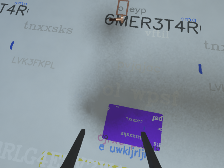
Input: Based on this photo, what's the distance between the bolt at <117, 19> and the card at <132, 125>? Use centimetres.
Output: 19.5 centimeters.
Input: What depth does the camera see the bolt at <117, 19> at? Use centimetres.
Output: 27.2 centimeters.
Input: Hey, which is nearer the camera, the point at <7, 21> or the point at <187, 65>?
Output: The point at <187, 65>.
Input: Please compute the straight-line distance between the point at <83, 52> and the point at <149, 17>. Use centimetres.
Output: 14.8 centimeters.
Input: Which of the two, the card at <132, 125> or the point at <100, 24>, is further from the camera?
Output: The point at <100, 24>.
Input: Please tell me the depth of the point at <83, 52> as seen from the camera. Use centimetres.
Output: 26.2 centimeters.
